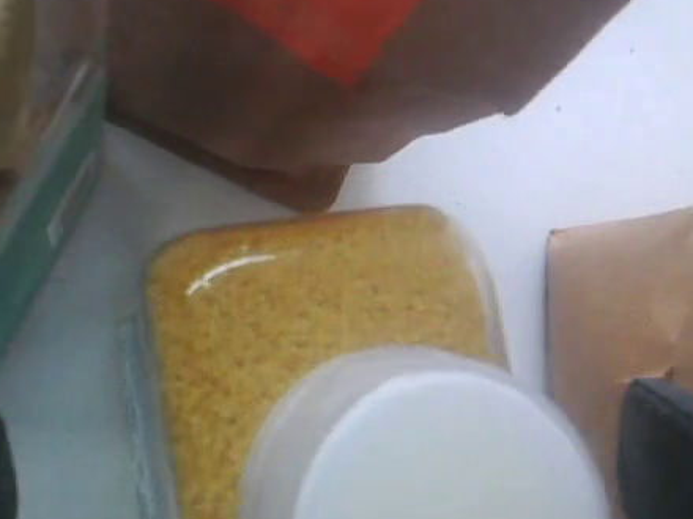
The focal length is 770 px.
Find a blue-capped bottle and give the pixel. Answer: not in the image
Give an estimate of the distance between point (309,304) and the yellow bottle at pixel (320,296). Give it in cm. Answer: 0.2 cm
